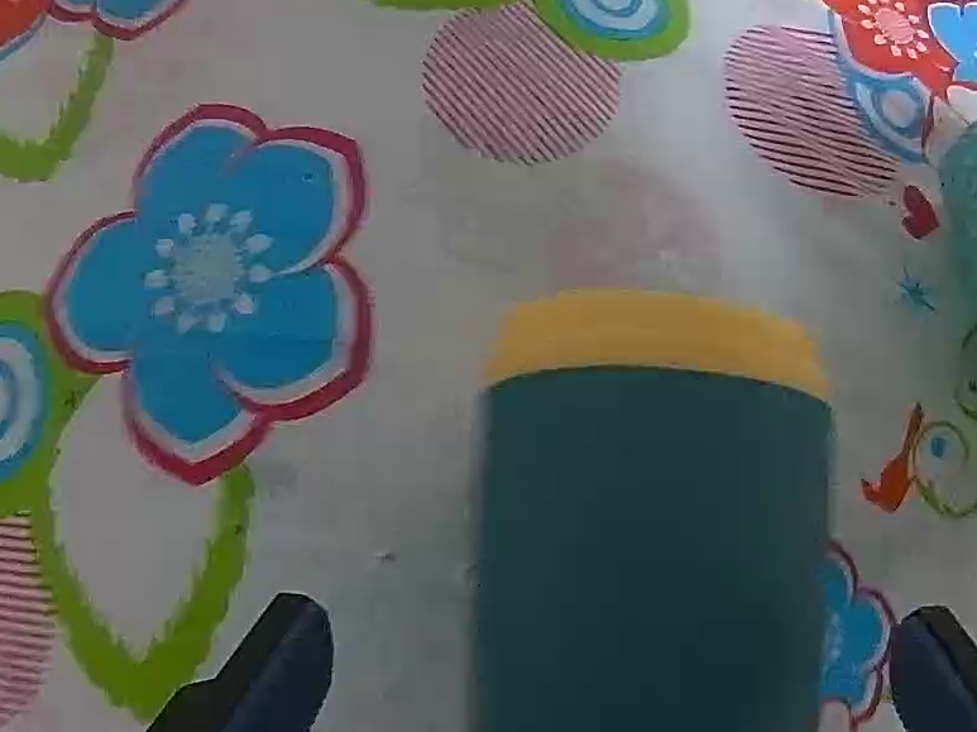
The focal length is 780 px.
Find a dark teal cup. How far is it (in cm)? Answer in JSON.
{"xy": [649, 623], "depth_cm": 11.1}
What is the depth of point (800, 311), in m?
0.196
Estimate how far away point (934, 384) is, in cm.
19.9
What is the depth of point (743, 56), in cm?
21.7
